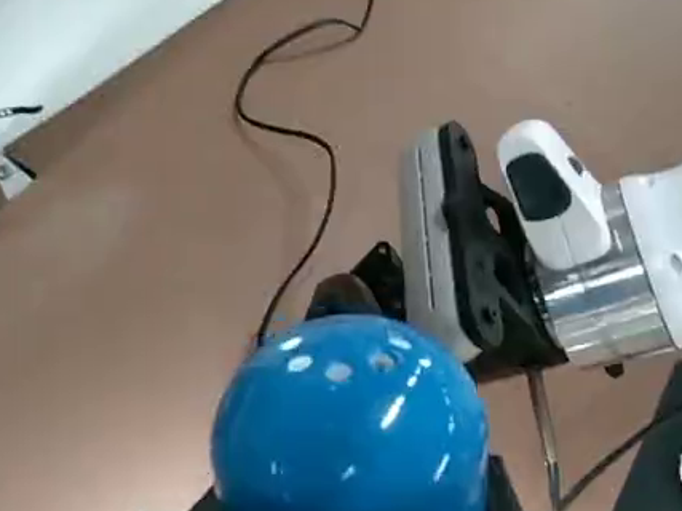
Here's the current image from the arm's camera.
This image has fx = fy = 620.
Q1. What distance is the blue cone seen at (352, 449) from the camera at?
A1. Depth: 105 millimetres.

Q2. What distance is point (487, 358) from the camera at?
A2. Depth: 284 millimetres.

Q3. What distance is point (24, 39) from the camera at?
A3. Depth: 507 millimetres.

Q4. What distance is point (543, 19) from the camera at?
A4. Depth: 672 millimetres.

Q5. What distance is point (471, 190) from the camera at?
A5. Depth: 267 millimetres.

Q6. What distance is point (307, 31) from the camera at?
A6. Depth: 579 millimetres.

